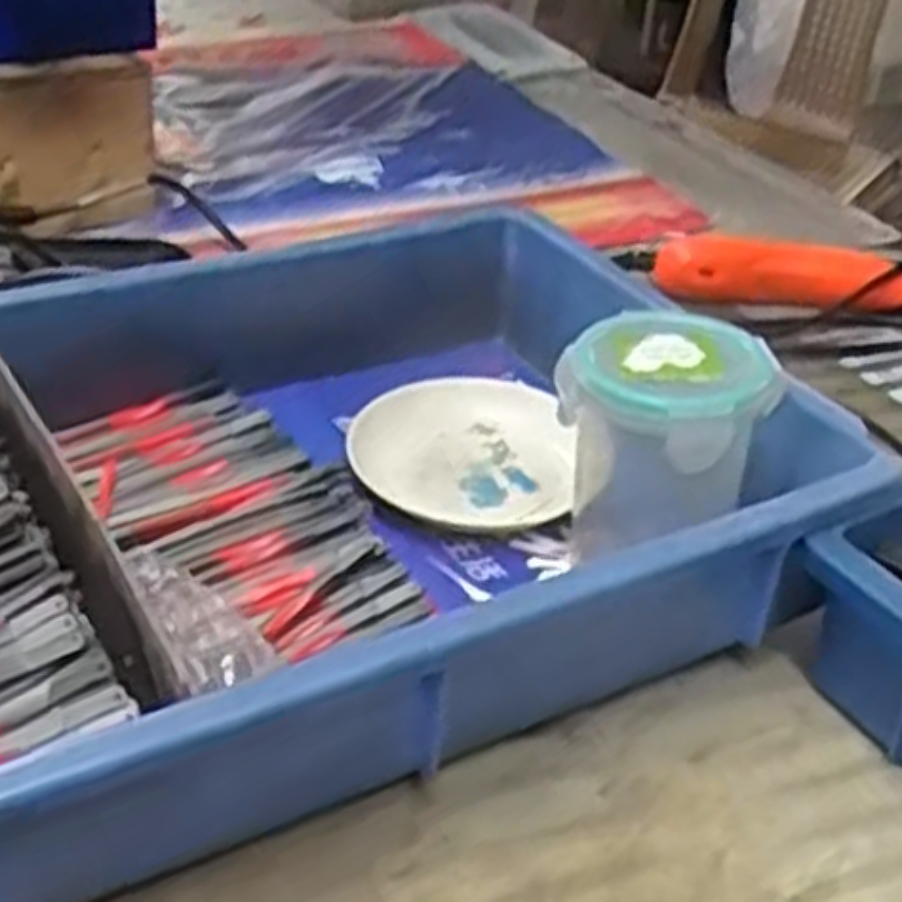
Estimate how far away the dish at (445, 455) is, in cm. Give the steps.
Edge pixels: (345, 454), (575, 454)
Physical size ≈ 10.7 cm
Size in pixels = 575 - 345 = 230 px
Focal length ≈ 1340 px
Distance from the camera = focal length × physical size / size in pixels = 1340 × 10.7 / 230 = 62.3 cm
